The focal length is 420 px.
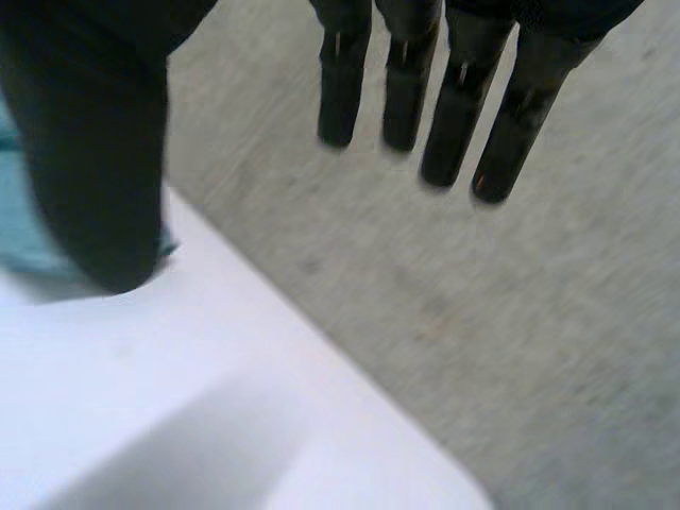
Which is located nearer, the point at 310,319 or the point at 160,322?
the point at 160,322

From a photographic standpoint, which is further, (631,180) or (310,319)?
(310,319)

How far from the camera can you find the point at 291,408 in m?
0.468

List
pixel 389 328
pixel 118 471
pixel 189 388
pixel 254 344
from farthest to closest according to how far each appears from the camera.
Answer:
pixel 389 328 → pixel 254 344 → pixel 189 388 → pixel 118 471

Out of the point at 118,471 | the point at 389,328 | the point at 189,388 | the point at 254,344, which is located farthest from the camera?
the point at 389,328

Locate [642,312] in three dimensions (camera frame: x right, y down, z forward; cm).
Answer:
(41.5, 8.3, 56.2)

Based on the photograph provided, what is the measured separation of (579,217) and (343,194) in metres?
0.337

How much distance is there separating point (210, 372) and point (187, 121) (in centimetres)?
46.4

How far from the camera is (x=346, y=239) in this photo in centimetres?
65.9

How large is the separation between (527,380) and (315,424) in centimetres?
33.1

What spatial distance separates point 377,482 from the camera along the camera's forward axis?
1.510 feet

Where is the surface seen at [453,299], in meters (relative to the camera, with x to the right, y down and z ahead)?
(0.174, 0.071, 0.624)

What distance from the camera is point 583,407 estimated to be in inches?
23.17

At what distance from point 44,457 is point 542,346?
23.07 inches

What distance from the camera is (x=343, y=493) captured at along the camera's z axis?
419mm

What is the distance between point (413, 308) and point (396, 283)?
46 mm

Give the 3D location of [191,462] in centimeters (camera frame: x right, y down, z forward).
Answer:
(-11.9, 17.3, 34.1)

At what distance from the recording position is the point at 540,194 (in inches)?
23.03

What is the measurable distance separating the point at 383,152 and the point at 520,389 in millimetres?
405

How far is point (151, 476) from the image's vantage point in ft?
1.021

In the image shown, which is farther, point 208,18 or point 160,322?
point 208,18

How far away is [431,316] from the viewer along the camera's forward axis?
0.633 meters

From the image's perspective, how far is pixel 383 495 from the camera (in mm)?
452
